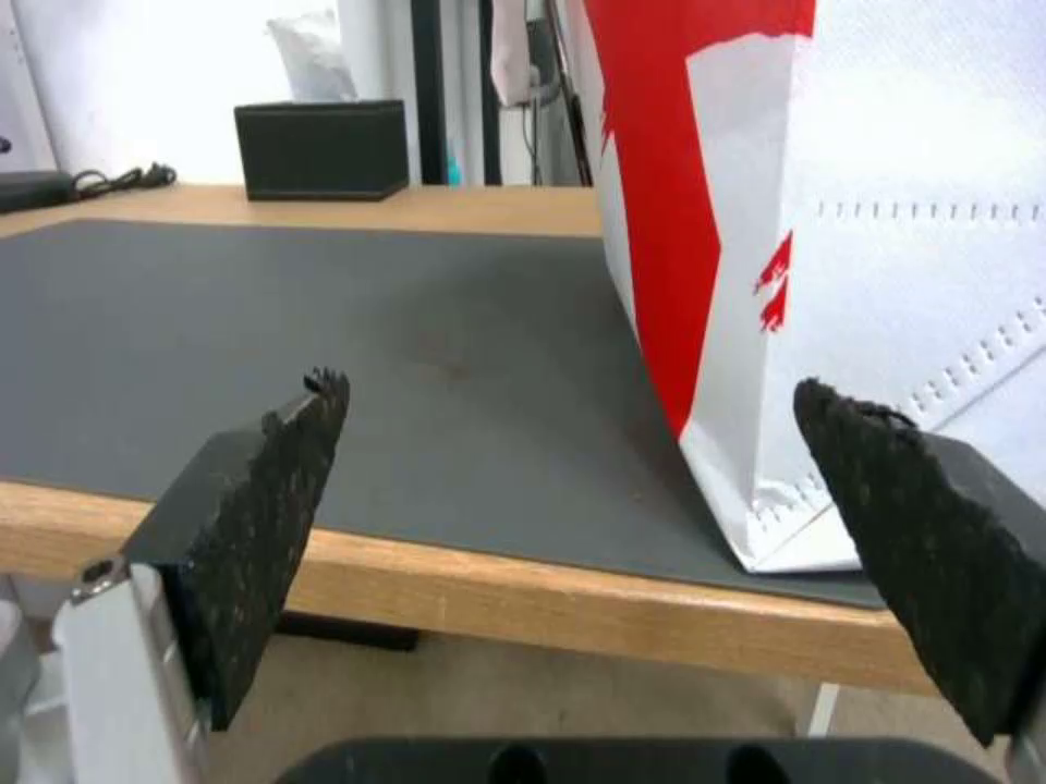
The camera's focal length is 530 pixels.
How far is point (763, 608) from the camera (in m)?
0.192
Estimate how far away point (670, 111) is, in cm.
18.6
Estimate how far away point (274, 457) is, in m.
0.094
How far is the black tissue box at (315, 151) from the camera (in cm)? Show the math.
Actual size ≈ 22.4 cm
Opposite edges: (241, 153), (405, 149)
Apparent size = sqrt((405 - 241)^2 + (153 - 149)^2) = 164 px
Distance = focal length * actual size / apparent size = 530 * 22.4 / 164 = 72.4 cm
